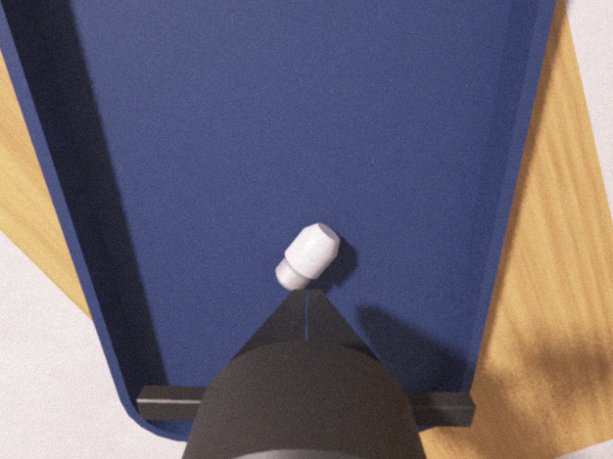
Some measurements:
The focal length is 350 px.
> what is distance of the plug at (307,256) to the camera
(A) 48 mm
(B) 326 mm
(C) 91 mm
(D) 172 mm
(D)
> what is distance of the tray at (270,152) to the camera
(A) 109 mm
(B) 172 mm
(B)
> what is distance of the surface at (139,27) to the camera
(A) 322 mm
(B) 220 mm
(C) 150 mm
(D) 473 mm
(C)
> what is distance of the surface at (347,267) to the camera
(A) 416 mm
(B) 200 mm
(B)
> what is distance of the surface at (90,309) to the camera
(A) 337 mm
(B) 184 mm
(B)
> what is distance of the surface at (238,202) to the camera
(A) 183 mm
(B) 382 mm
(A)
